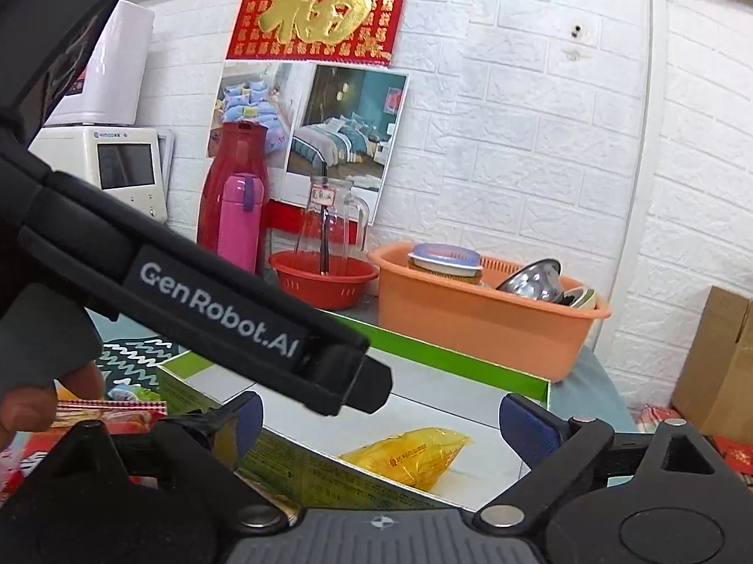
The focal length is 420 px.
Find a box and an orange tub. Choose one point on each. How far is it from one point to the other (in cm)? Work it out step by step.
Box: pixel (441, 388), depth ≈ 38.4 cm
Orange tub: pixel (537, 338), depth ≈ 44.3 cm
Gap across the image ≈ 12.4 cm
Depth gap = 44.3 - 38.4 = 5.9 cm
Total distance = sqrt(gap across the image^2 + depth gap^2) = sqrt(12.4^2 + 5.9^2) = 13.7 cm
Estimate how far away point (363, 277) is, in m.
0.608
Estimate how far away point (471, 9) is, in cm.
57.0
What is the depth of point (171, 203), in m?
0.789
